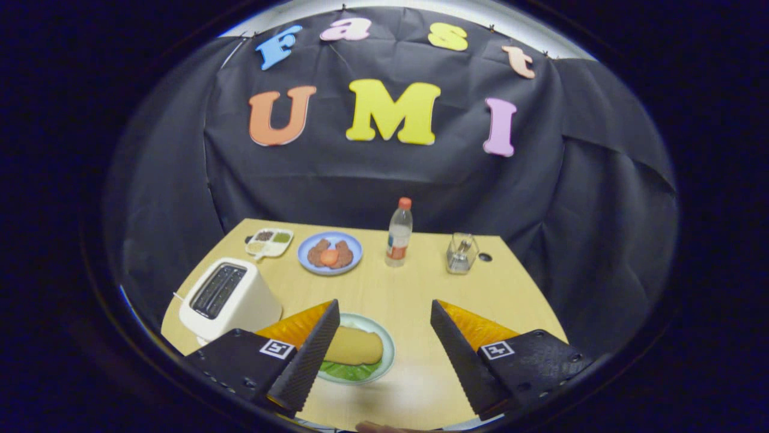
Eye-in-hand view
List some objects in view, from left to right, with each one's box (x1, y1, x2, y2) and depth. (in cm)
blue plate: [297, 232, 363, 275]; 62.5 cm
brown meat piece: [308, 238, 330, 267]; 55.1 cm
tomato slice: [320, 250, 339, 266]; 53.8 cm
brown meat piece: [330, 241, 353, 269]; 56.0 cm
yellow letter: [346, 79, 441, 145]; 63.1 cm
clear plastic bottle: [385, 197, 413, 267]; 50.1 cm
clear glass cup: [446, 233, 479, 274]; 50.1 cm

